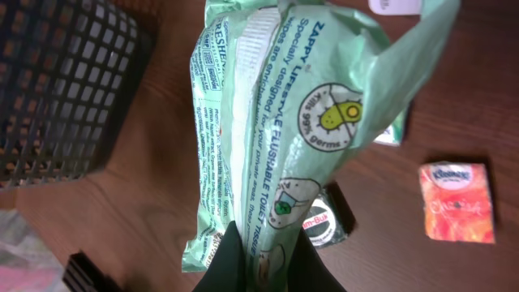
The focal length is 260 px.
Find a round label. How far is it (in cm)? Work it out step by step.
Pixel: (330, 109)
Opposite edges: (314, 148), (343, 85)
Span in pixels = √((343 − 314)² + (148 − 85)²) = 69 px
Physical span ≈ 1.6 cm
Distance from the camera = focal length × physical span / span in pixels = 260 × 1.6 / 69 = 6.0 cm
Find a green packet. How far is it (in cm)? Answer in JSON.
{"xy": [305, 81], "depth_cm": 6.1}
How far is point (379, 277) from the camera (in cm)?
30.0
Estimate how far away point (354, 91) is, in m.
0.06
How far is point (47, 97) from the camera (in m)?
0.41
